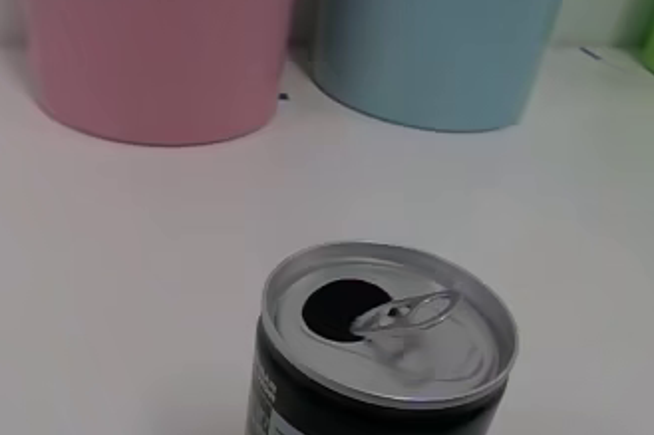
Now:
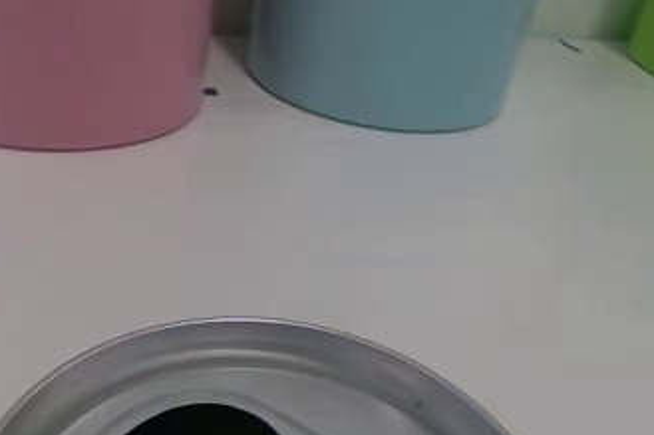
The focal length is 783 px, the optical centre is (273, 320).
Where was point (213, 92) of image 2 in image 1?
[285, 97]
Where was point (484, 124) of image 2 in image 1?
[511, 124]
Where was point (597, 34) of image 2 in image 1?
[616, 43]
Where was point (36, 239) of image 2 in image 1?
[164, 212]
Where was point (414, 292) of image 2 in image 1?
[450, 255]
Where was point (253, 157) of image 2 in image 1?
[322, 151]
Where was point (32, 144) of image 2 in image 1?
[150, 139]
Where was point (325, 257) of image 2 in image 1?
[381, 228]
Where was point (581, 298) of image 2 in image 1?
[580, 263]
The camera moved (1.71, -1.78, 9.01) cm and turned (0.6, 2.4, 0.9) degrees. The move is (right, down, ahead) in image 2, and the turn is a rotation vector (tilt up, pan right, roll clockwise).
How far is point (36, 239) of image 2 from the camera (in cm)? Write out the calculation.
Same point in image 1: (164, 212)
Lens distortion: small
Without the rotation = (164, 212) rotated by (-0.6, -2.4, -0.9) degrees = (129, 222)
Shift in x = 129 - 36 = 93 px
Pixels from centre = 129 - 273 = -144 px
Depth = (focal length * move right - pixels from centre * move ahead) / shift = (783 * 1.71 - (-144) * 9.01) / 93 = (1338.93 - (-1297.44)) / 93 = 2636.37 / 93 = 28.3 cm
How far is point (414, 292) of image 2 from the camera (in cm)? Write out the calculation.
Same point in image 1: (450, 255)
Lens distortion: small
Without the rotation = (450, 255) rotated by (-0.6, -2.4, -0.9) degrees = (415, 261)
Shift in y = 261 - 292 = -31 px
Pixels from centre = 261 - 320 = -59 px
Depth = (focal length * move down - pixels from centre * move ahead) / shift = (783 * (-1.78) - (-59) * 9.01) / (-31) = (-1393.74 - (-531.59)) / (-31) = -862.15 / (-31) = 27.8 cm
